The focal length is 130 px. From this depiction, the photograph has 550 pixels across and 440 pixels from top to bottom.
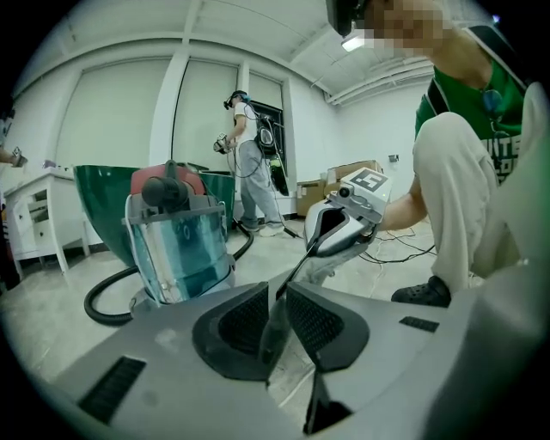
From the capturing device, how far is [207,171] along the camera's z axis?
142.5 cm

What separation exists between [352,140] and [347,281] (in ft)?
10.069

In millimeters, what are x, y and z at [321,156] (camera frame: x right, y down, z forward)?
(810, -1177, 2181)

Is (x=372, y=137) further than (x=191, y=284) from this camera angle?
Yes

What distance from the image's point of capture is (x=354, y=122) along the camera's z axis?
220.0 centimetres

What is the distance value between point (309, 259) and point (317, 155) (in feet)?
7.868

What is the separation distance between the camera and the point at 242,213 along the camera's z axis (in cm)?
153.6

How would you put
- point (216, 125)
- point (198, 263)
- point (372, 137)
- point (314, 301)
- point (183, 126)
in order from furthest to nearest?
point (372, 137) → point (216, 125) → point (183, 126) → point (198, 263) → point (314, 301)

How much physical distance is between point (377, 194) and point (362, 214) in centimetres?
4.0

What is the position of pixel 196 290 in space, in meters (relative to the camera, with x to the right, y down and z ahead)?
(-0.212, 0.181, 0.285)

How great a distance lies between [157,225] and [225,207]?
2.482 ft

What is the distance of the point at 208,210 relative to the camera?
318 millimetres

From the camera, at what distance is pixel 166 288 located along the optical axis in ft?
0.801

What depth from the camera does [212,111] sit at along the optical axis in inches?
51.33

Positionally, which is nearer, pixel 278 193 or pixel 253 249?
pixel 253 249

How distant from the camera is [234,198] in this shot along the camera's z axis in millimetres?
1038

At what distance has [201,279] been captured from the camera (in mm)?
301

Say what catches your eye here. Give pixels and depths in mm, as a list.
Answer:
- translucent teal wall (180, 249): 261 mm
